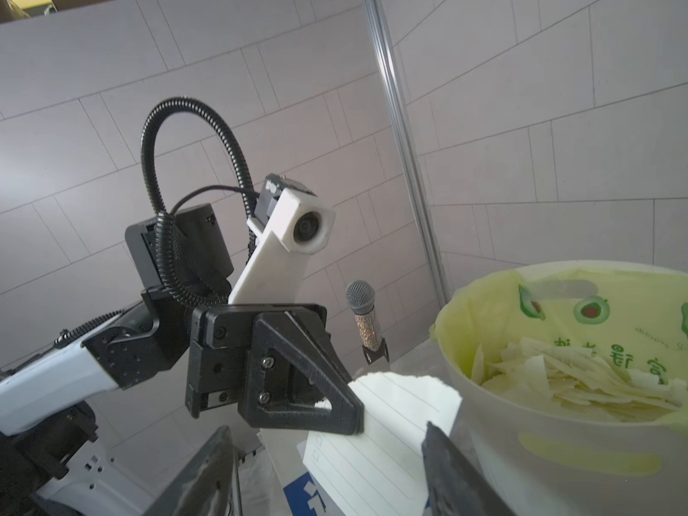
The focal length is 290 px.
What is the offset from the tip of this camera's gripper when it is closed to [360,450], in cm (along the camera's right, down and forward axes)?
(1.3, 4.0, 5.8)

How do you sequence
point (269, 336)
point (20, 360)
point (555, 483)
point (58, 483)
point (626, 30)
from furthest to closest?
point (20, 360) > point (626, 30) > point (58, 483) > point (555, 483) > point (269, 336)

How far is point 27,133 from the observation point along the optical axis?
0.51 m

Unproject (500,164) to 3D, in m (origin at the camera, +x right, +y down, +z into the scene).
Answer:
(0.299, -0.167, 0.586)

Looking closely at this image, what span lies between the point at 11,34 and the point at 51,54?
56 millimetres

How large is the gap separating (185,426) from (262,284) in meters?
0.70

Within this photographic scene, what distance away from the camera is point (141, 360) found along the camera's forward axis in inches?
9.71

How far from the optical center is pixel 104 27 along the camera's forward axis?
54.4 centimetres

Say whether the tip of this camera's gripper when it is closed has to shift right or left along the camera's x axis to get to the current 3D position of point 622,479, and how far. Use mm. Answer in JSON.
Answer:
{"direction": "right", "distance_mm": 227}

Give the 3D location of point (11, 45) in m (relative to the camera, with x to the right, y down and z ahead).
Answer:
(-0.586, -0.350, 0.492)

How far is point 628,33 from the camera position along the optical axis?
0.39 m

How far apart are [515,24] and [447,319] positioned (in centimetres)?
43.8

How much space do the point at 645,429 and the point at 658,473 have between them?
0.162 feet

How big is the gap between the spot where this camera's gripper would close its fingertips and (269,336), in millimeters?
97

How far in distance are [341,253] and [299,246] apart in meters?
0.58

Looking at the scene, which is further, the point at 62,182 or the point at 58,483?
the point at 62,182

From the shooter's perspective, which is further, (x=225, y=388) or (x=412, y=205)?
(x=412, y=205)

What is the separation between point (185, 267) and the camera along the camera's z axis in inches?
9.39

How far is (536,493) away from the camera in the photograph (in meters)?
0.29

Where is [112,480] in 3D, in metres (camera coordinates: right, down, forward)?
(-0.305, 0.272, 0.346)

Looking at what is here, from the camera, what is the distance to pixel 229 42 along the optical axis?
0.63 metres

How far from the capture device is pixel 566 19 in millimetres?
428

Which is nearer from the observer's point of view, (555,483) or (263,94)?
(555,483)

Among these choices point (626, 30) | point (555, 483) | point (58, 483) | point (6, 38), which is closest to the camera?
point (555, 483)

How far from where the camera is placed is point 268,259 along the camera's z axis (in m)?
0.20

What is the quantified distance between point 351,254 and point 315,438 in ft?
2.06

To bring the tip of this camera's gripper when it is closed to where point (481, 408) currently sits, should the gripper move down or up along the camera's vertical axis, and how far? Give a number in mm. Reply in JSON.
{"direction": "down", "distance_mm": 83}
